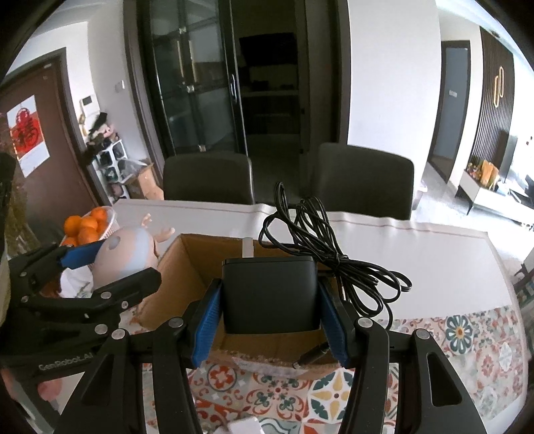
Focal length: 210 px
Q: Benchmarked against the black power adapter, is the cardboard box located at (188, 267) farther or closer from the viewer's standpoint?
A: farther
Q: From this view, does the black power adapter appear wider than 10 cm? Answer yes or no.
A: no
